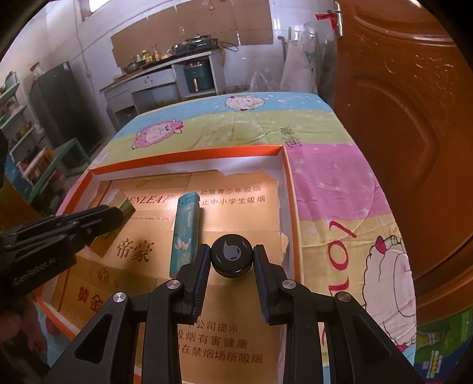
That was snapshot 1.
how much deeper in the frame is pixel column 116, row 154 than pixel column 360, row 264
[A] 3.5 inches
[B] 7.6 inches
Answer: B
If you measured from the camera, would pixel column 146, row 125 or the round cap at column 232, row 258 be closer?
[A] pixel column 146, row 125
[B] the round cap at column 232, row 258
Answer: B
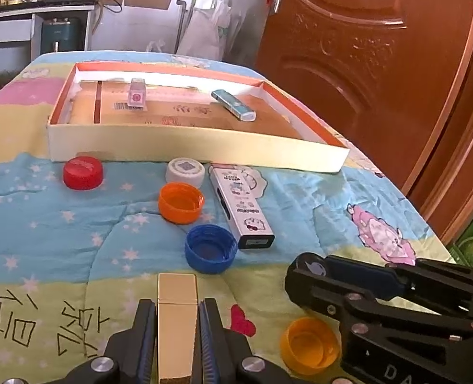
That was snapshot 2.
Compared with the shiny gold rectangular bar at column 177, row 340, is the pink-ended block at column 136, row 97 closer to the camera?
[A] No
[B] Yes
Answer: A
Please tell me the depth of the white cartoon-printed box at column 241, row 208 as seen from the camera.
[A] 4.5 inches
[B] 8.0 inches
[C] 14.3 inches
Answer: B
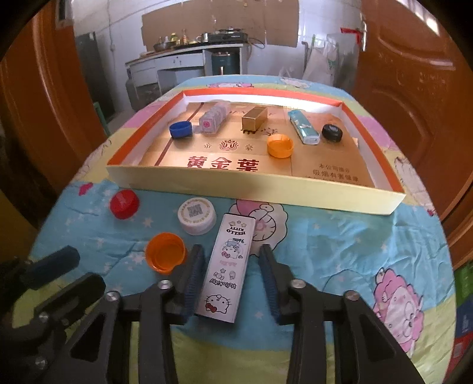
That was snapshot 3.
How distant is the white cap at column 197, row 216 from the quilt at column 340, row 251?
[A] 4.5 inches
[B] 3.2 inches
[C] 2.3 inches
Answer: A
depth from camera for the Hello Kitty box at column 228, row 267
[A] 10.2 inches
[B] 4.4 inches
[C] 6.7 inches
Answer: B
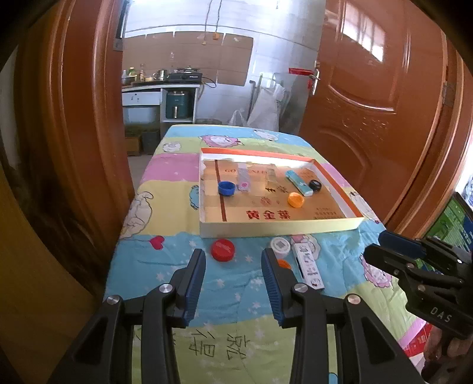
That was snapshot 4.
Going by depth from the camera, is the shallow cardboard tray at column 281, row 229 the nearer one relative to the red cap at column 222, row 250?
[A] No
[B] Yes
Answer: A
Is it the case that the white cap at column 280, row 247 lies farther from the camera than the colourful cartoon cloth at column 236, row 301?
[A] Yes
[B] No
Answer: A
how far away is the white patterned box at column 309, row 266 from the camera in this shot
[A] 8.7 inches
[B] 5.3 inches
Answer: A
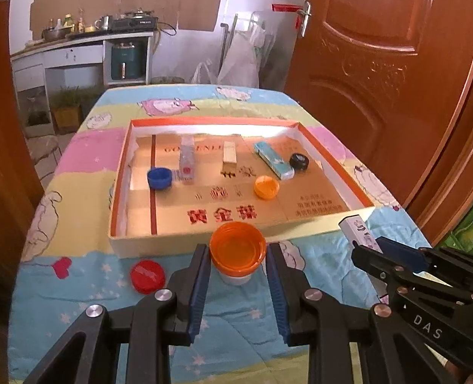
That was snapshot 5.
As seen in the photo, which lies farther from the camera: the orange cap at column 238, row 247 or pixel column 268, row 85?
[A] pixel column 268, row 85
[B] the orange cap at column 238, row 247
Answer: A
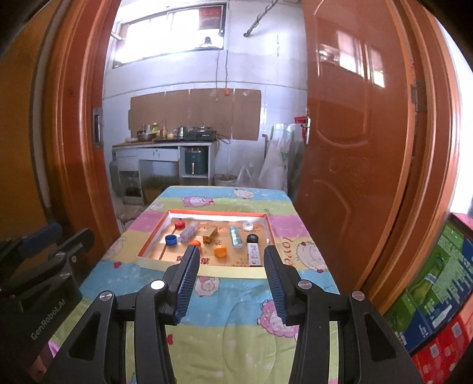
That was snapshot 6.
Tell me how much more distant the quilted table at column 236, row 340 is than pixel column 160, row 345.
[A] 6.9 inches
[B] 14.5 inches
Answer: A
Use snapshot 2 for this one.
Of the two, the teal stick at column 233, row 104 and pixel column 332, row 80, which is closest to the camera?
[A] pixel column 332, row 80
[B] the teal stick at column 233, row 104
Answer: B
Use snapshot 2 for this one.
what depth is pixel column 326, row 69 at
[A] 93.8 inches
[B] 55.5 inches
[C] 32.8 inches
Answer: C
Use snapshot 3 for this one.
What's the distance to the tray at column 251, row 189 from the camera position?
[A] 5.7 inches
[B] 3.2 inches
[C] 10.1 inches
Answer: A
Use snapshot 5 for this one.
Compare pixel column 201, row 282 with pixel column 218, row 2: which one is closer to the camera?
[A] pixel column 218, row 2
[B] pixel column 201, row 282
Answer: B
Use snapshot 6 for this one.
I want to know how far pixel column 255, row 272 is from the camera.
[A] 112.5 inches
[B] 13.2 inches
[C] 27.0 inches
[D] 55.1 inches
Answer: B
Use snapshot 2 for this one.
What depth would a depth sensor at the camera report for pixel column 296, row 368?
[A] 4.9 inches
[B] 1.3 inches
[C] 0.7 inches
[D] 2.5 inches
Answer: A
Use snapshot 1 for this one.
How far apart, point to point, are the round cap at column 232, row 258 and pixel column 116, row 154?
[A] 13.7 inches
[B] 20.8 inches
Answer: A
